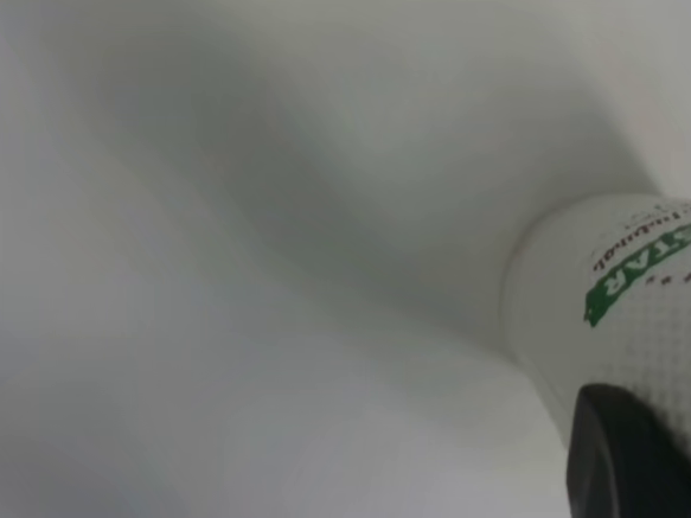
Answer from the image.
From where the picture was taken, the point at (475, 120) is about 197 millimeters away.
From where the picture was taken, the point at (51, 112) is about 184 millimeters away.
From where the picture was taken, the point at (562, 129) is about 201 millimeters away.
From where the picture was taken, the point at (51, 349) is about 196 millimeters away.
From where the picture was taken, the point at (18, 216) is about 188 millimeters away.
